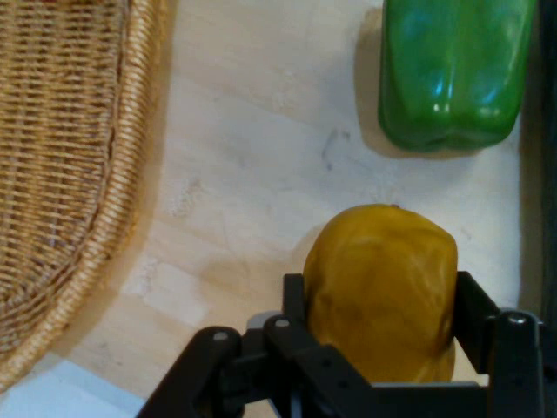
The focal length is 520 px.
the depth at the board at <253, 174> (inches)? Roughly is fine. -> approx. 11 in
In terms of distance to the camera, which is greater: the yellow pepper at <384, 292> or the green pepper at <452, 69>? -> the green pepper
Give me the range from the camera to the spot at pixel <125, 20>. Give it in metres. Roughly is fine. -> approx. 0.29 m
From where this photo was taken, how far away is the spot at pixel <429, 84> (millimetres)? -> approx. 208 mm
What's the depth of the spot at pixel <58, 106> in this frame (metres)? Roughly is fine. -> approx. 0.29 m
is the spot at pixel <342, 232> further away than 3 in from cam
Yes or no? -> yes
